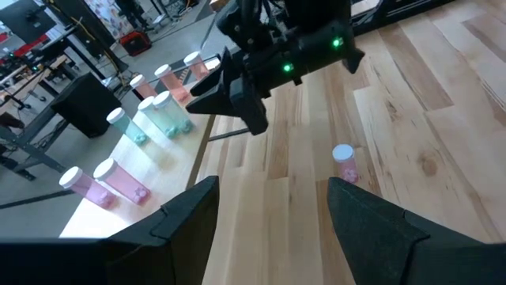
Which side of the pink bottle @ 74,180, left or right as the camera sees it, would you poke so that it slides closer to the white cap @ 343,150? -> Left.
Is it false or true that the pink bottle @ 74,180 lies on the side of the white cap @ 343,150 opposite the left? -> False.
